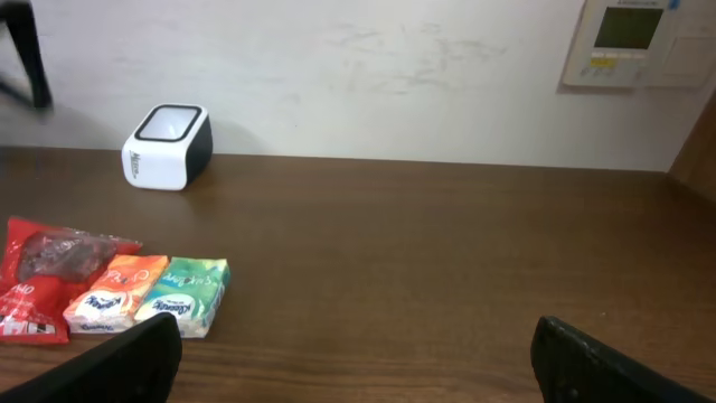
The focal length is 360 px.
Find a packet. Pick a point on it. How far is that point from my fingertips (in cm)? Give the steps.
Where the fingertips would meet: pixel (353, 333), depth ~ 9.5 cm
Packet: pixel (185, 296), depth ~ 29.3 cm
Ahead = object depth - fingertip depth = 29.3 - 9.5 = 19.8 cm
Right of the fingertips ~ -13.7 cm
Down from the fingertips ~ 4.3 cm
Distance = sqrt(ahead**2 + right**2 + down**2) = sqrt(19.8**2 + (-13.7)**2 + 4.3**2) = 24.5 cm
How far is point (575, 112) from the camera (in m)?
0.598
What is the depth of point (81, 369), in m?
0.063
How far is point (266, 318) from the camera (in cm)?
31.4
